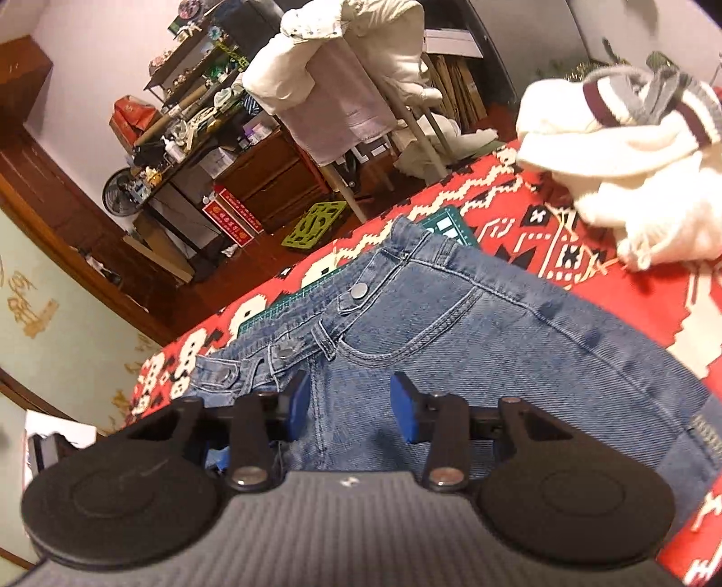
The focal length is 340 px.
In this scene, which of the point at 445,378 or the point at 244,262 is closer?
the point at 445,378

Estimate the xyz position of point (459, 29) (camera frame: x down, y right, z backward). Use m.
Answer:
(-1.238, 0.517, -1.123)

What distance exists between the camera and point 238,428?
72 millimetres

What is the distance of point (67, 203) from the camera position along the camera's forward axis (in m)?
1.832

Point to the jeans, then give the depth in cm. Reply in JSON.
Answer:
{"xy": [474, 325], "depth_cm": 21.3}

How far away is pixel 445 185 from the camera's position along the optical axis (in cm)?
35.3

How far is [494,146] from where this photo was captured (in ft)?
3.818

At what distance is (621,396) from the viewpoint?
0.127 m

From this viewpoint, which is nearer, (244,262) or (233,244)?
(244,262)

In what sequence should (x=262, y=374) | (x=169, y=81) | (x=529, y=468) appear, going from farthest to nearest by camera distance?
(x=169, y=81), (x=262, y=374), (x=529, y=468)

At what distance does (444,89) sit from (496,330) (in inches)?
60.01

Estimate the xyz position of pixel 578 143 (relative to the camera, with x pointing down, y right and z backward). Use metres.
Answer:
(-0.110, 0.166, -0.181)

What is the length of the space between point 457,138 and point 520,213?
1.196 meters

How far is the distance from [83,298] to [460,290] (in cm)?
183.8

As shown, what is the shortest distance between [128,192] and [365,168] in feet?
5.246

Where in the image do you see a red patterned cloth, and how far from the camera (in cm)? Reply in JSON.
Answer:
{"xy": [563, 252], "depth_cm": 21.0}

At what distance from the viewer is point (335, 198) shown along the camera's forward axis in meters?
1.712

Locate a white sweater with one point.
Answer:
[632,180]

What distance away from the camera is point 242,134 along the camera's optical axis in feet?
5.465

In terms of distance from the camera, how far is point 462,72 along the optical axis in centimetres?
126.1
